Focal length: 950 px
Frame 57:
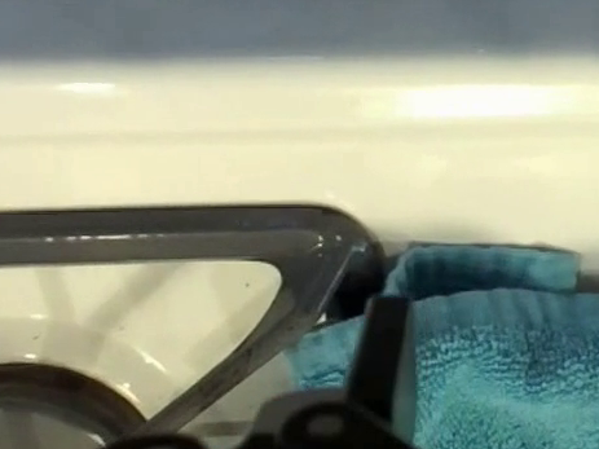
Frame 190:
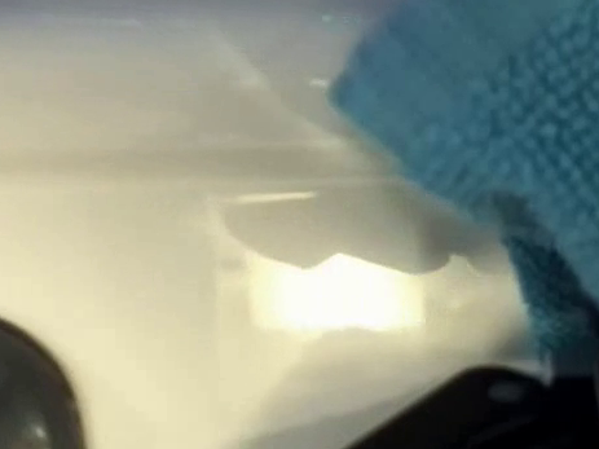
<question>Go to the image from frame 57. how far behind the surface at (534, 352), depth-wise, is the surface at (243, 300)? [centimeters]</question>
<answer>Approx. 8 centimeters</answer>
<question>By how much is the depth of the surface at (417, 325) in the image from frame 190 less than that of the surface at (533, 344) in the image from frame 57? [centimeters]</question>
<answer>10 centimeters</answer>
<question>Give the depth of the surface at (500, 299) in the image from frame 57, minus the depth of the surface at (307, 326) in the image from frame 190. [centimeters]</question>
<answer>10 centimeters</answer>
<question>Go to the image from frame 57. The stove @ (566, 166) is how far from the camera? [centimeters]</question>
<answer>Approx. 26 centimeters</answer>
